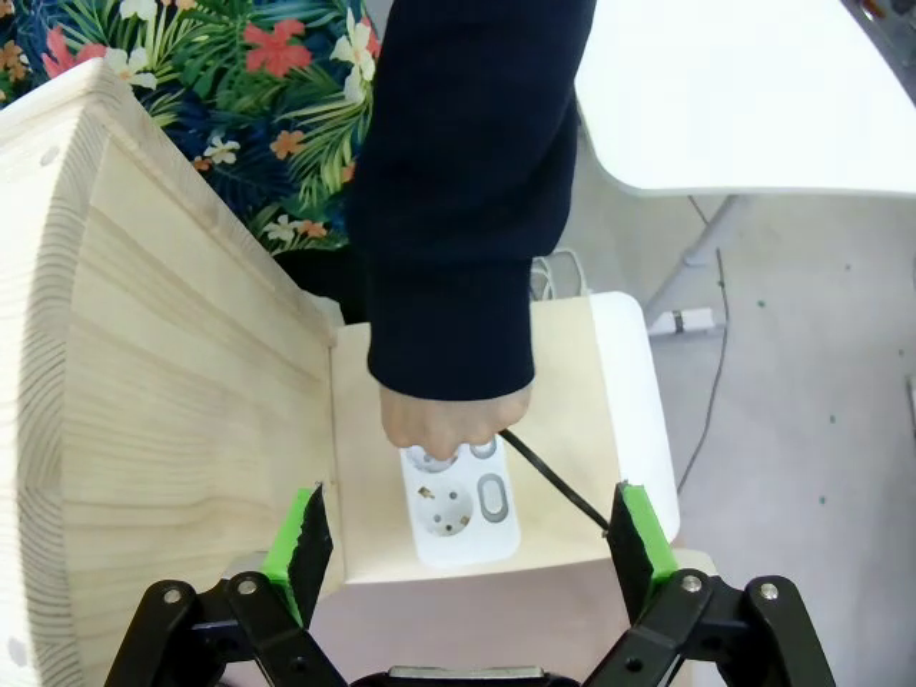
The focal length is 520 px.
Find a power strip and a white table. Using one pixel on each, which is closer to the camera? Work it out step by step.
Power strip: at (461, 503), depth ≈ 32.5 cm
White table: at (744, 86), depth ≈ 53.4 cm
Depths: 32.5 < 53.4
Answer: power strip
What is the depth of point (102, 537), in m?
0.120
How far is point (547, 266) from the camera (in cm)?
144.6
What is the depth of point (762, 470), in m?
1.237
